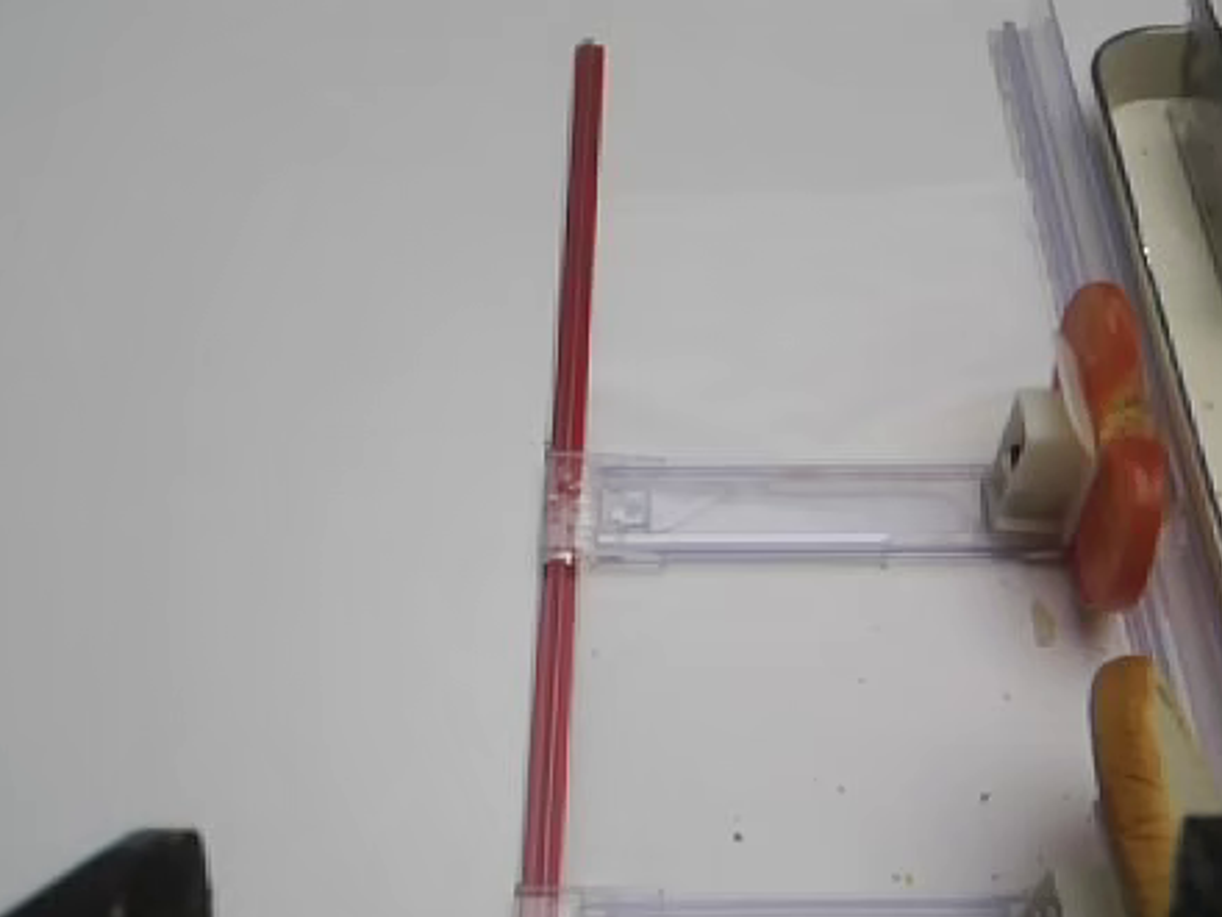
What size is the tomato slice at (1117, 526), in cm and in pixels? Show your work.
Physical size ≈ 4.7 cm
Edges: (1097, 610), (1141, 435)
Size in pixels = sqrt((1141 - 1097)^2 + (610 - 435)^2) = 180 px
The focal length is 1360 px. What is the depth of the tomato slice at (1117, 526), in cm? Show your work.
Depth = focal length * physical size / size in pixels = 1360 * 4.7 / 180 = 35.5 cm
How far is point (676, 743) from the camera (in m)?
0.367
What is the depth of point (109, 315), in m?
0.453
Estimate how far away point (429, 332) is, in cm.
44.9
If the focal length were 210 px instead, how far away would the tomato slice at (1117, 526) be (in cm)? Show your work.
Depth = focal length * physical size / size in pixels = 210 * 4.7 / 180 = 5.5 cm
